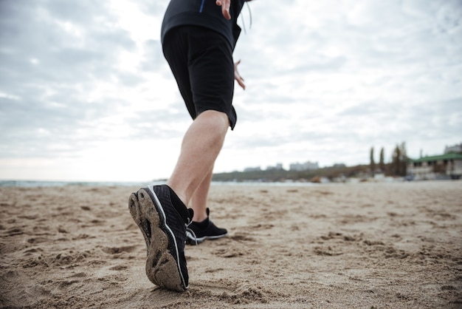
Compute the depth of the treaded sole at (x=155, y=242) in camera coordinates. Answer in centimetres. About 81.1 centimetres from the camera.
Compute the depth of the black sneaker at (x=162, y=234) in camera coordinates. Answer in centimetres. About 81.0 centimetres from the camera.
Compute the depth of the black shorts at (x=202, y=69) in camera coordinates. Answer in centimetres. About 99.9 centimetres from the camera.
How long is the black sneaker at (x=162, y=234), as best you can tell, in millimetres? It comes to about 277 millimetres.
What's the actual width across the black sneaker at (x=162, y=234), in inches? Best guess: 4.2 inches.
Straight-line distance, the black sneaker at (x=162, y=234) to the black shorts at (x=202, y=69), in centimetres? Best guess: 52.1 centimetres.
